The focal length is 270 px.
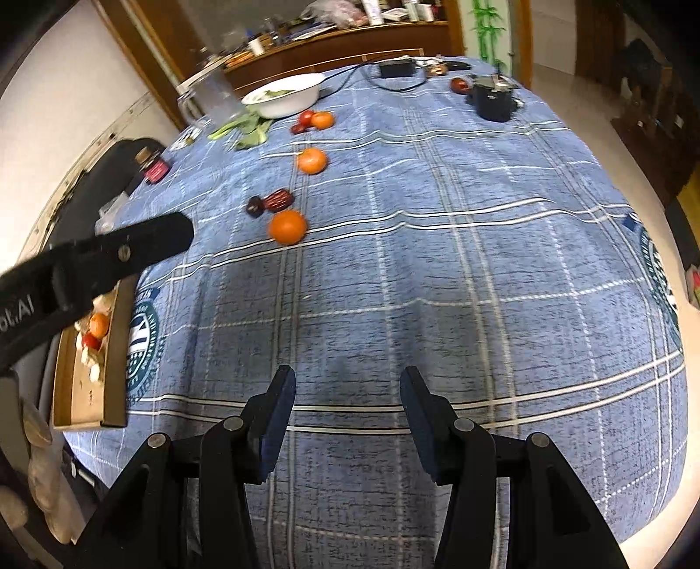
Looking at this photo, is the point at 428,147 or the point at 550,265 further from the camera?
the point at 428,147

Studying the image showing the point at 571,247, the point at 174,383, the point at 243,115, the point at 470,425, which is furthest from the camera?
the point at 243,115

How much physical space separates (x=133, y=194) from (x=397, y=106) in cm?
61.7

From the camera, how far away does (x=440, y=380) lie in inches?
6.15

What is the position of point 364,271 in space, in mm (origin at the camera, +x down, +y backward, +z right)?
(-24, -208, 15)

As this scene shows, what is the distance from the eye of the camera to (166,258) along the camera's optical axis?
0.089 m

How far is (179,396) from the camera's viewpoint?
0.197 m

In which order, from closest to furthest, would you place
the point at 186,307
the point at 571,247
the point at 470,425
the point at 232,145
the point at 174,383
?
the point at 470,425, the point at 571,247, the point at 174,383, the point at 186,307, the point at 232,145

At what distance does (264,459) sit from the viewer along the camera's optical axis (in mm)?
68

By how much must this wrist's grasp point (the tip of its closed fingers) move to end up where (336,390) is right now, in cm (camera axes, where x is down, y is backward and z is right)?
(2.2, -4.2, -0.7)

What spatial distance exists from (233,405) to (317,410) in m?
0.071

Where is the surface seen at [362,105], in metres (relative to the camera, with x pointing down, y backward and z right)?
(-0.277, -0.304, 0.023)

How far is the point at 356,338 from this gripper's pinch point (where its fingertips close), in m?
0.058

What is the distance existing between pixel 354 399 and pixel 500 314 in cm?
11.5

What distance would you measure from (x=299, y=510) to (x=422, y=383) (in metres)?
0.125

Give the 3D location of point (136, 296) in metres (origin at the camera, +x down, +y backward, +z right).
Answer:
(-0.008, -0.289, -0.290)

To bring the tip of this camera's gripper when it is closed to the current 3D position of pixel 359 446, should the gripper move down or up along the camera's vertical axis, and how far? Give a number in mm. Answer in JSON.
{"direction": "down", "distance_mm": 53}

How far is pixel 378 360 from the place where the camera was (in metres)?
0.174

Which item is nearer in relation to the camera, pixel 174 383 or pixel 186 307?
pixel 174 383

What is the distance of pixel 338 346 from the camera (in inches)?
7.31

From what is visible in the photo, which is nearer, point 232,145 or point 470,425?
point 470,425

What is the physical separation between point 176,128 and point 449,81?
162.1cm

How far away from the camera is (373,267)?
207 millimetres

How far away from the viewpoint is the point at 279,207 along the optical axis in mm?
265

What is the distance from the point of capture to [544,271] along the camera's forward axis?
165 millimetres

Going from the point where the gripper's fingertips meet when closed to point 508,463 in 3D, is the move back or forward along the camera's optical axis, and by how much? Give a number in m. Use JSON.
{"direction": "back", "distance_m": 0.069}

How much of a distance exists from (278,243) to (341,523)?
0.782 feet
